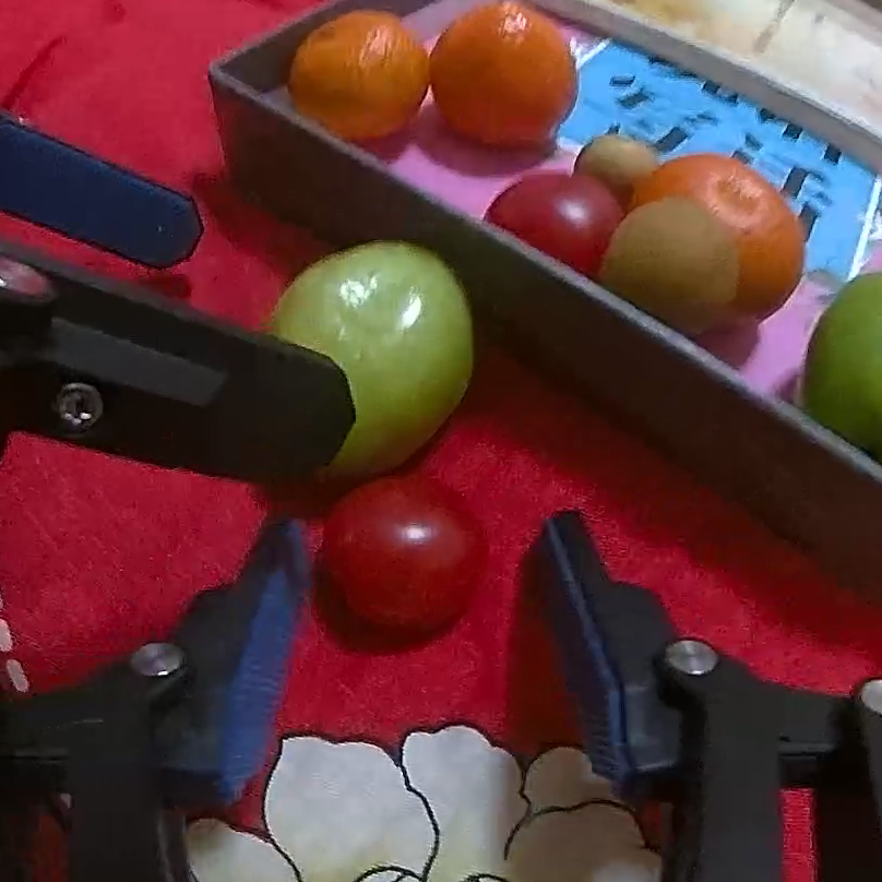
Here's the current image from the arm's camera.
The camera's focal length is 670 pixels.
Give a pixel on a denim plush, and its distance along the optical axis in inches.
No denim plush in view, so I can't say.
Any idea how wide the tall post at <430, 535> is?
There isn't a tall post in this view.
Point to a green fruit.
<379, 346>
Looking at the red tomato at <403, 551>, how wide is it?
approx. 1.0 in
